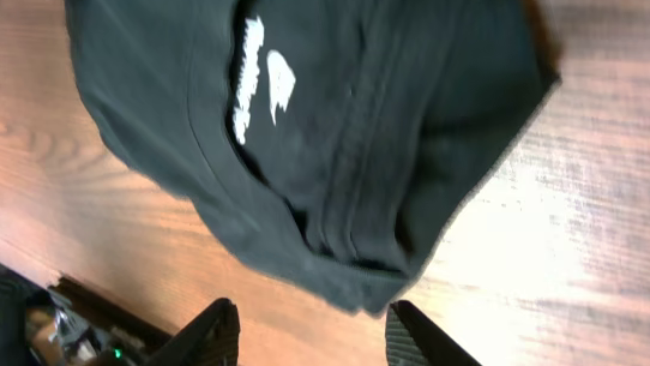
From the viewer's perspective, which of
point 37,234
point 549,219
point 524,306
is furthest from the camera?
point 37,234

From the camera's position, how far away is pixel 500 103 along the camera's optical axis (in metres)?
0.120

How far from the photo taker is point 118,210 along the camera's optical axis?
0.985 feet

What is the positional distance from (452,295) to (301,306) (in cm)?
10.0

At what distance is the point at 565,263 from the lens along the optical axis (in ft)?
0.495

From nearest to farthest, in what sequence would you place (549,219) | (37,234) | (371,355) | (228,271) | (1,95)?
(549,219)
(371,355)
(228,271)
(1,95)
(37,234)

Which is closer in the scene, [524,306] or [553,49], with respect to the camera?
[553,49]

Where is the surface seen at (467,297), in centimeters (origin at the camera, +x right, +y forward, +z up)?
(6.5, 18.1, -5.2)

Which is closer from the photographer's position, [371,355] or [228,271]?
[371,355]

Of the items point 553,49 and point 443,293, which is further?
point 443,293

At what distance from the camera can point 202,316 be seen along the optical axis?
80mm

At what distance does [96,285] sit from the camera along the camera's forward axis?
1.330 feet

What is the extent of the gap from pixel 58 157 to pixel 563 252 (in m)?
0.346

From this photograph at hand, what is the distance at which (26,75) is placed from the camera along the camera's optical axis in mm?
265

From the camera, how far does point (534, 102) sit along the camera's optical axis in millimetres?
118

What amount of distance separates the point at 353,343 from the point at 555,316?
11.8cm

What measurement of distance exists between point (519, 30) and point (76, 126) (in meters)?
0.281

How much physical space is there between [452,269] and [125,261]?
288mm

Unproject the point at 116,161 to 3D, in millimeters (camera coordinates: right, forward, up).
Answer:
(-145, 264, 15)

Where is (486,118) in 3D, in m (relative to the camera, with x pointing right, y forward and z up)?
(0.050, 0.122, 0.020)

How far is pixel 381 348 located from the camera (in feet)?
0.752

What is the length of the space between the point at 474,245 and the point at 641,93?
79 millimetres

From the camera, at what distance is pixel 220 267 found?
10.61 inches
